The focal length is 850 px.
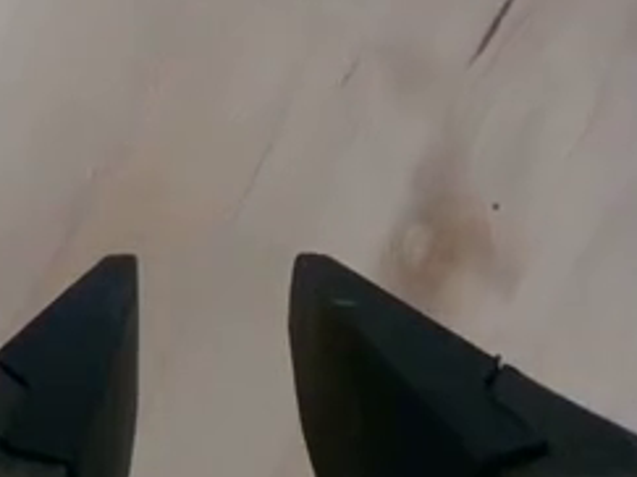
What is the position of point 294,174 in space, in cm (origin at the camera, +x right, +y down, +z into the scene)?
(-0.9, -2.1, 28.4)

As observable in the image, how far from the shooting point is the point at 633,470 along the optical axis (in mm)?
65

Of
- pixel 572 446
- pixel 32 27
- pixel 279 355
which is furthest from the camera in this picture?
pixel 279 355

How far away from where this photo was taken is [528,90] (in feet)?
0.998

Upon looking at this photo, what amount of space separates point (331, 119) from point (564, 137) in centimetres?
8.0

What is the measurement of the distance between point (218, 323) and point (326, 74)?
0.090 meters

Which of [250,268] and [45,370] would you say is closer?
[45,370]

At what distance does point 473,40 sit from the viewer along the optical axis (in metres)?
0.298

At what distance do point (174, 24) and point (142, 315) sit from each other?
0.096 metres

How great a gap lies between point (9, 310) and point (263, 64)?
0.116 meters

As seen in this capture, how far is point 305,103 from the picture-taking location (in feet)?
0.933

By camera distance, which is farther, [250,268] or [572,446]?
[250,268]

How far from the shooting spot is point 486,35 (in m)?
0.300

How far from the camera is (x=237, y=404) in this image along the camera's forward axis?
283 millimetres

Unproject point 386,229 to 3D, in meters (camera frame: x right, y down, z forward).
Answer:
(0.021, -0.004, 0.293)

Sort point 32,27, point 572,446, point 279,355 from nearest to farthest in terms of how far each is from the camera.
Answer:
point 572,446
point 32,27
point 279,355

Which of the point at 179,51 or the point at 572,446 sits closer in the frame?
the point at 572,446

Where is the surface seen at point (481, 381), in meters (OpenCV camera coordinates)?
(0.013, 0.012, 0.077)

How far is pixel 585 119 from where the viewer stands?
31.0 cm

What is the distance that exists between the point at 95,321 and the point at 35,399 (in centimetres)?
1.7

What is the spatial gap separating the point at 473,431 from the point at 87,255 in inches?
8.58

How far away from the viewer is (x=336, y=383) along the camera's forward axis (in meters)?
0.090

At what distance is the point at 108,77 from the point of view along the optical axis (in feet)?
0.876
